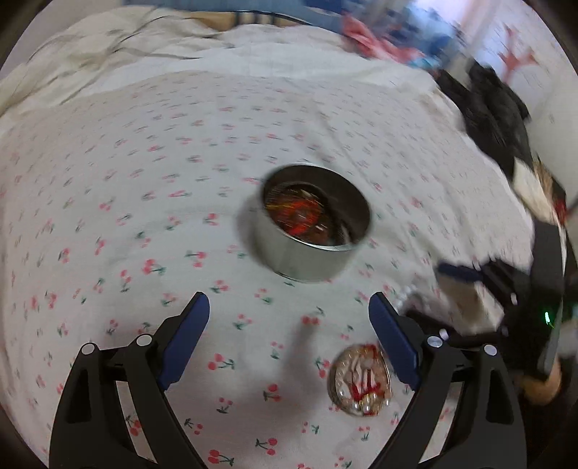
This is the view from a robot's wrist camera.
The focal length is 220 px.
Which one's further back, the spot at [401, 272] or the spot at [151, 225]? the spot at [401, 272]
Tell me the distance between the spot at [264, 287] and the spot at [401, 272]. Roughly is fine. 14 cm
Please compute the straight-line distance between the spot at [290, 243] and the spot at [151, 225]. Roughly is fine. 12 cm
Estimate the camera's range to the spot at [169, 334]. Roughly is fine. 8 cm
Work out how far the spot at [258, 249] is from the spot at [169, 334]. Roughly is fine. 12 cm
